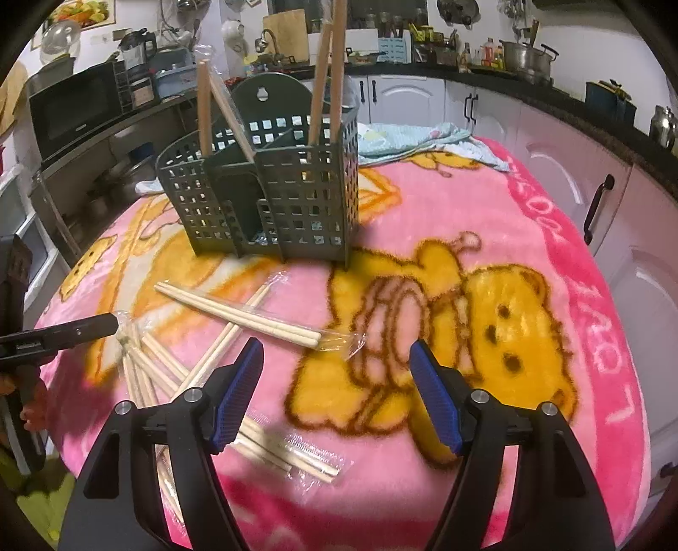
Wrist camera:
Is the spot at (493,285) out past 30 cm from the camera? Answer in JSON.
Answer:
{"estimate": false}
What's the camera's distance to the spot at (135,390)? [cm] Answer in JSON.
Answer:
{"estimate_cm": 14.4}
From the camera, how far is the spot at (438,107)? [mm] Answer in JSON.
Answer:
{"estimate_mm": 1078}
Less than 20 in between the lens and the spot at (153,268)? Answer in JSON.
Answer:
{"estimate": true}
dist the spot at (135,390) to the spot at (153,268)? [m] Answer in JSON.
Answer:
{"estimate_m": 0.157}
